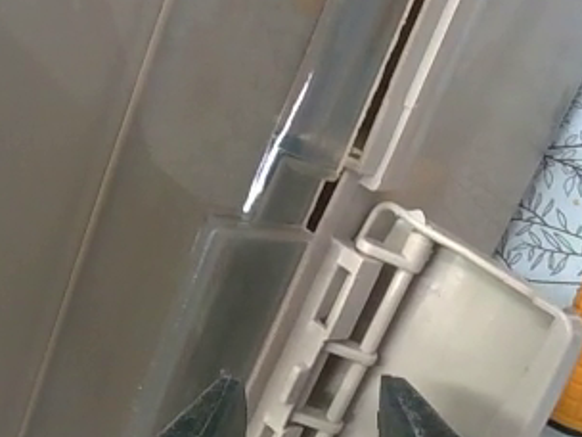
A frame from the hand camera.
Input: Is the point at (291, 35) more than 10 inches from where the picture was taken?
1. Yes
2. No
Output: 2
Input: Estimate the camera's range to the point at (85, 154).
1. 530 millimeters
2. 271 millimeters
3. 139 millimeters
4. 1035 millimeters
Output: 3
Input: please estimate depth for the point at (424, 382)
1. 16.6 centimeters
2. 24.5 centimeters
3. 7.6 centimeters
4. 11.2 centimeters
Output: 1
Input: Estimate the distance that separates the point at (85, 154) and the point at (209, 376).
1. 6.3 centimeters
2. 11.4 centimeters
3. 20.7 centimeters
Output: 1
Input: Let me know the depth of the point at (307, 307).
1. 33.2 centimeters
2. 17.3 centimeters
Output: 2
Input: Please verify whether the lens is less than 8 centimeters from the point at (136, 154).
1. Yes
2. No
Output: 2
